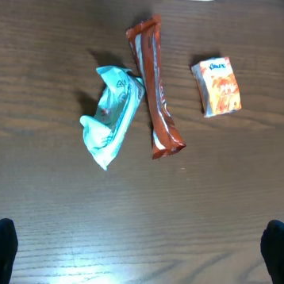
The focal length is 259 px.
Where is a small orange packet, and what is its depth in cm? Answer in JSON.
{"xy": [217, 86], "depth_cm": 33.6}
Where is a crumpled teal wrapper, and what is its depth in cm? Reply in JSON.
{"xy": [112, 117], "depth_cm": 29.4}
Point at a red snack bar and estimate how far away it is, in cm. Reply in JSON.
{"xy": [155, 87], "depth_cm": 32.1}
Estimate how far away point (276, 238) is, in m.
0.087
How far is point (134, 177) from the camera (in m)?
0.340
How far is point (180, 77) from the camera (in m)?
0.360
